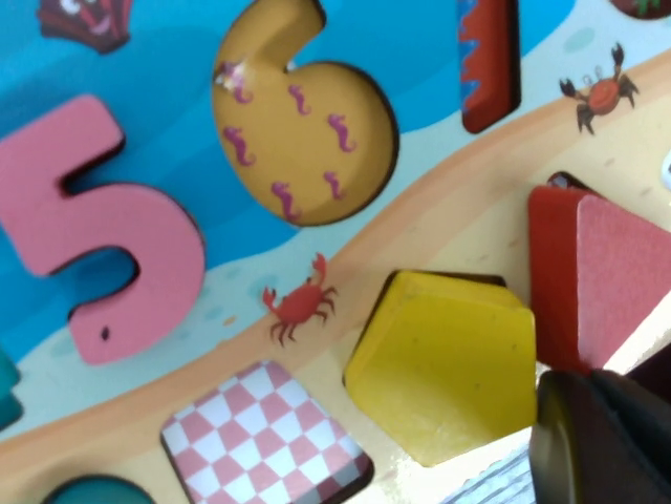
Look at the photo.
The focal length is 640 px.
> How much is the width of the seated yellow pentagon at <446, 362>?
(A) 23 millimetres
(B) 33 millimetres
B
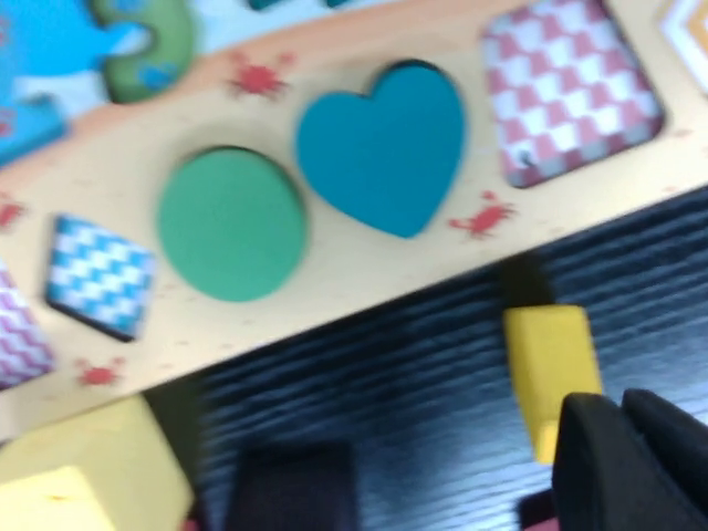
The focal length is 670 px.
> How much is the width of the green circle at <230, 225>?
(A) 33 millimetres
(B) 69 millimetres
A
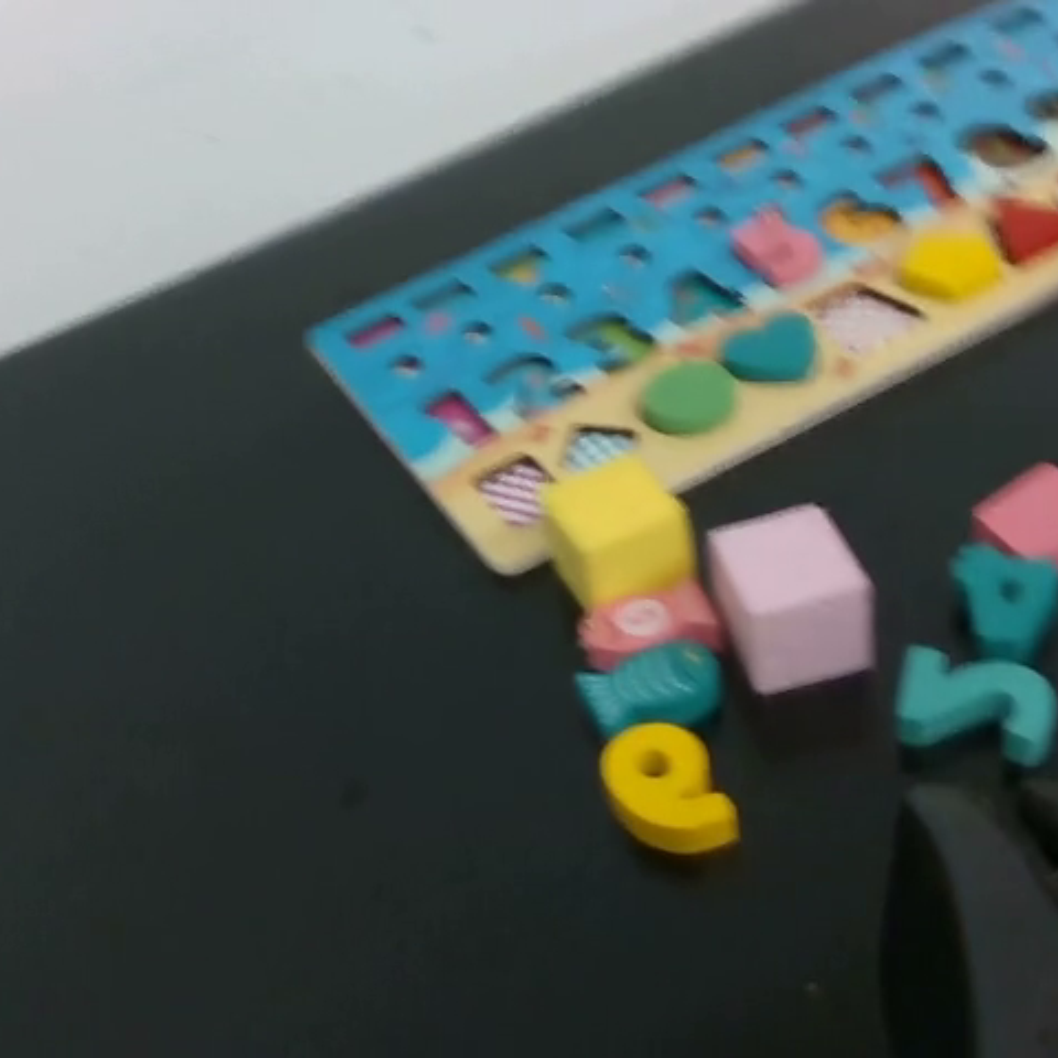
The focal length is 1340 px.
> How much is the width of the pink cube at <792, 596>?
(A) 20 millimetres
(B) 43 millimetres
B
